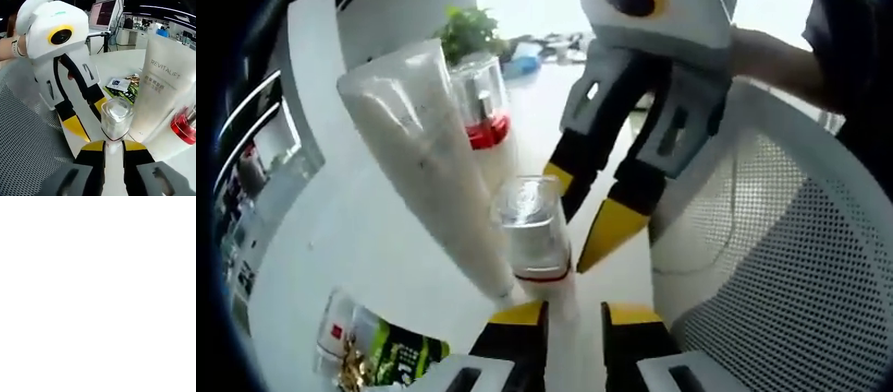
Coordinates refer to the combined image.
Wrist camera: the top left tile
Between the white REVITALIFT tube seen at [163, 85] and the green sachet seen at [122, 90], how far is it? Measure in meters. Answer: 0.212 m
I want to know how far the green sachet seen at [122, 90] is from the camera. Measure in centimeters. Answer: 28.4 cm
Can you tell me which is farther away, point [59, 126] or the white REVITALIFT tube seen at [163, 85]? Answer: point [59, 126]
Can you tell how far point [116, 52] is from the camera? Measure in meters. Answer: 0.554 m
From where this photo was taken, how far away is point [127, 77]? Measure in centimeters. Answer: 33.4 cm
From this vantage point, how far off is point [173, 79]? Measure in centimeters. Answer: 6.3 cm
